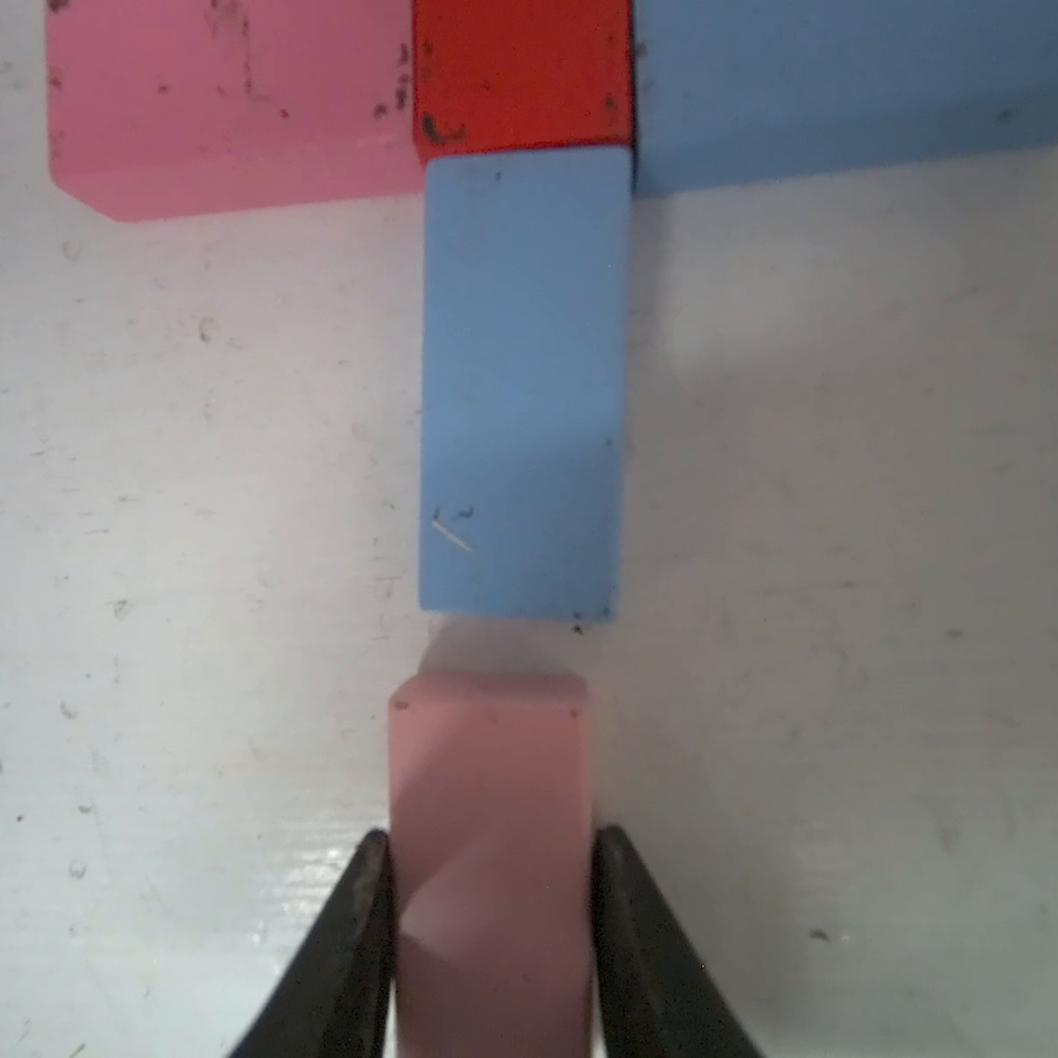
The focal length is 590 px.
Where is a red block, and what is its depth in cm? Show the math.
Location: (523, 75)
Endpoints: (413, 81), (632, 81)
Size in pixels = 632 − 413 = 219 px
Real size ≈ 3.0 cm
Depth = focal length × real size / size in pixels = 590 × 3.0 / 219 = 8.1 cm
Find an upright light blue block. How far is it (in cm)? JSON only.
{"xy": [523, 383], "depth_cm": 8.3}
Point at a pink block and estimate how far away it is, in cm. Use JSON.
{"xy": [489, 780], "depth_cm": 8.3}
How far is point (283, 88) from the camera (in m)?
0.087
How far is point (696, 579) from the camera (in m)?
0.094
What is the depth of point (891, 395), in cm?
8.8
